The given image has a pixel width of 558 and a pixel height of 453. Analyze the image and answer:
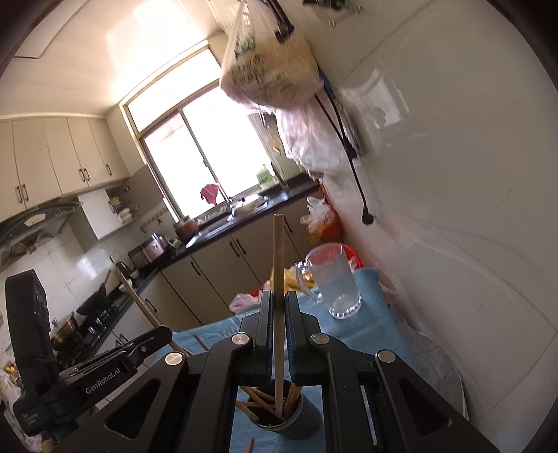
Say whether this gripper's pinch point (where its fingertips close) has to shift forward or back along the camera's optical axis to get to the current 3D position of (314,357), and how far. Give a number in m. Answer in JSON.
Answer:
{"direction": "back", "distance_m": 0.056}

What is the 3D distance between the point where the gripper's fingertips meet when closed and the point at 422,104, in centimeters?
27.3

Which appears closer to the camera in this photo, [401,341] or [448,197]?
[448,197]

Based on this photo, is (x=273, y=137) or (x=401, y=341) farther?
(x=273, y=137)

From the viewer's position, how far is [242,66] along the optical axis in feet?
1.12

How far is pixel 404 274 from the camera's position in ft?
1.69

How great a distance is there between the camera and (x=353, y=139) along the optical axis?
43.1 centimetres

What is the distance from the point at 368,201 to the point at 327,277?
309mm

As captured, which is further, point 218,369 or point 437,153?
point 437,153

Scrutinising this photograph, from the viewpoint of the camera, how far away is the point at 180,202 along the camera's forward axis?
6.795ft

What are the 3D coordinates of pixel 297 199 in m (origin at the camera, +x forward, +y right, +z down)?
(1.406, 0.149, -0.278)

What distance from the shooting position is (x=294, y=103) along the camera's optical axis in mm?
421

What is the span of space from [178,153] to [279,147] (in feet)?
3.41

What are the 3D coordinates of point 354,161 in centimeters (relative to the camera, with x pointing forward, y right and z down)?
(52.8, 21.7, -21.7)

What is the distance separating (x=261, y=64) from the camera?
33.5cm

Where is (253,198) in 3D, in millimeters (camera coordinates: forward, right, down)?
(1656, -170, -333)

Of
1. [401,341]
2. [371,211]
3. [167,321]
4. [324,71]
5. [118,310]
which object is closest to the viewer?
[401,341]

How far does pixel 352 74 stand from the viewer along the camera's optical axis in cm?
27.4

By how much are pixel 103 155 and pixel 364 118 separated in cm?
226.9

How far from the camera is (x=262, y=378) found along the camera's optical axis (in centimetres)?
6.6

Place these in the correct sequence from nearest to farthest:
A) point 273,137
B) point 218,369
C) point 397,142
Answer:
point 218,369, point 397,142, point 273,137

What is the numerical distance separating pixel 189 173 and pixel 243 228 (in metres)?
1.00

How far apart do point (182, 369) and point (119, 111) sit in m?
2.71

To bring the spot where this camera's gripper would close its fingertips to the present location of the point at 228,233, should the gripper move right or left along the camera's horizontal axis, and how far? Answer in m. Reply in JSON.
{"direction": "left", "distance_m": 0.334}

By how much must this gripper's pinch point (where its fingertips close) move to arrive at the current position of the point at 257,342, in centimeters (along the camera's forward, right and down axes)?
(-5.0, -0.8, 0.5)

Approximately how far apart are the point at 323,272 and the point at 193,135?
198.3 centimetres

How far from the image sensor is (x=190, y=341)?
0.60 meters
